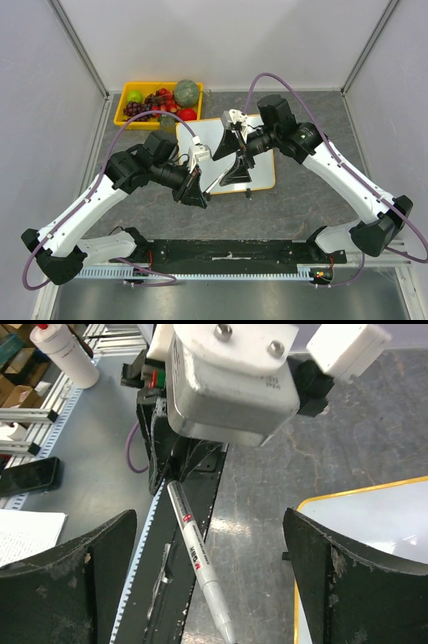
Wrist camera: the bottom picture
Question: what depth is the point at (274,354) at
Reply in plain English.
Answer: Close to 8.4 cm.

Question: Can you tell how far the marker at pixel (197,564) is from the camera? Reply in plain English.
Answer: Roughly 14.8 cm.

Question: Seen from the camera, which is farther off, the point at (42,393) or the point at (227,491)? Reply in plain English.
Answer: That's the point at (42,393).

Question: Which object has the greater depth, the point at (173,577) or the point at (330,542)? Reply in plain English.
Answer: The point at (173,577) is the more distant one.

